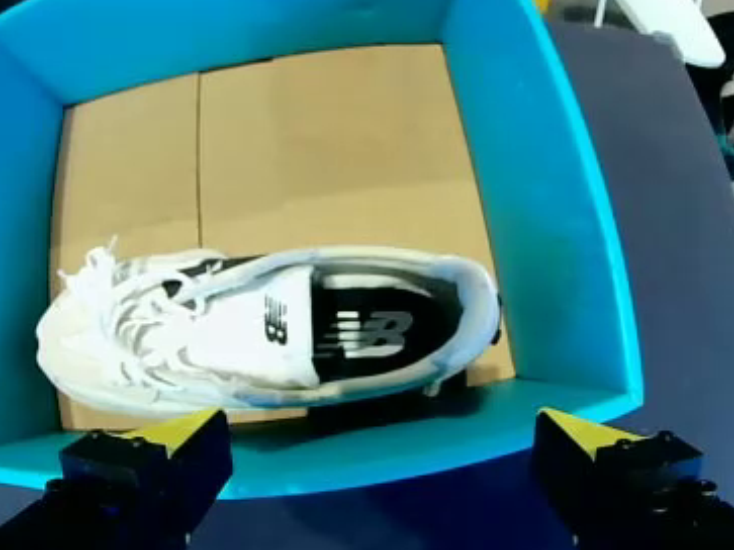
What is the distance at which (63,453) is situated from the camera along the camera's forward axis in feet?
0.211

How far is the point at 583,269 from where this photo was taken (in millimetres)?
187

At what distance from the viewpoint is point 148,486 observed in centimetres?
6.6

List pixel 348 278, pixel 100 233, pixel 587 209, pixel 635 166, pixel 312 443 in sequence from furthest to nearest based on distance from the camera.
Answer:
pixel 635 166, pixel 100 233, pixel 348 278, pixel 312 443, pixel 587 209

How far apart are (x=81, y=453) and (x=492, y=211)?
27.8cm

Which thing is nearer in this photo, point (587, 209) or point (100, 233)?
point (587, 209)

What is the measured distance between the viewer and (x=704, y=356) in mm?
299

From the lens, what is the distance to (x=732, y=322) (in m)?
0.307

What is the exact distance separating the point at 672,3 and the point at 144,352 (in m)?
1.490

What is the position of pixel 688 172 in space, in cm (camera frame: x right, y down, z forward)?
(32.5, -10.1, 33.3)

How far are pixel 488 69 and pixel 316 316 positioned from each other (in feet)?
0.633

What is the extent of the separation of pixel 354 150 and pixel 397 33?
4.39 inches

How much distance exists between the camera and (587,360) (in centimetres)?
19.1

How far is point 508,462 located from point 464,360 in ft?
0.508

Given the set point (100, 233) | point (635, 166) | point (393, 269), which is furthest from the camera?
point (635, 166)

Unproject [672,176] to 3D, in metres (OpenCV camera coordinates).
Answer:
(0.297, -0.094, 0.330)

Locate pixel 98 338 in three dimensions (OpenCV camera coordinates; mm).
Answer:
(-145, 35, 196)

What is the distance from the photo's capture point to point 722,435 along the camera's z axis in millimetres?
286

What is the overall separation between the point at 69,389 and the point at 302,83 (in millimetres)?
282

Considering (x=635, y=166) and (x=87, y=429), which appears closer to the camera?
(x=87, y=429)

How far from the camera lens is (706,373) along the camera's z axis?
0.296m

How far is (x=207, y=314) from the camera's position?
192mm

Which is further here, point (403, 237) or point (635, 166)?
point (635, 166)
